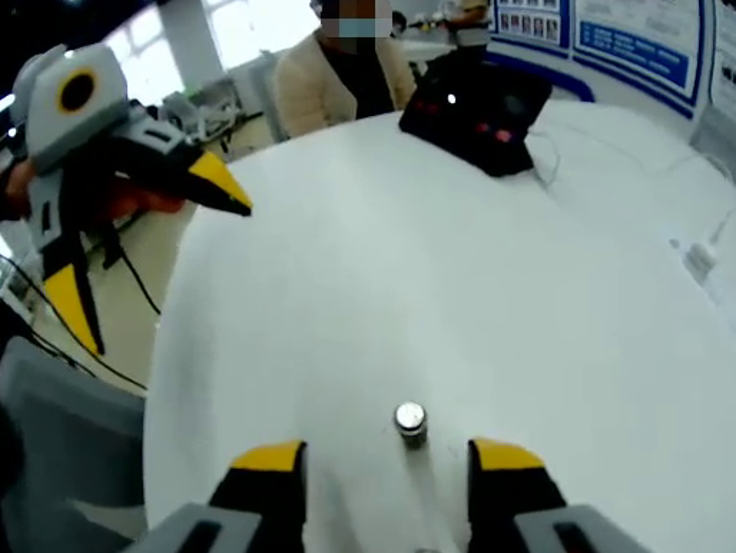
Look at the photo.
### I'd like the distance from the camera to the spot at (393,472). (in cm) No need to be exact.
15 centimeters

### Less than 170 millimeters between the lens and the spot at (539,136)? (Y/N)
N

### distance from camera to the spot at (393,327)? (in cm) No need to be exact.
22 centimeters

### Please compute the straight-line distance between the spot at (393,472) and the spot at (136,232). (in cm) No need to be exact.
325 centimeters

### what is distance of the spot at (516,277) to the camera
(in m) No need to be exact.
0.22 meters

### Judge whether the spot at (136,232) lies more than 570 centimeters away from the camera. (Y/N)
N

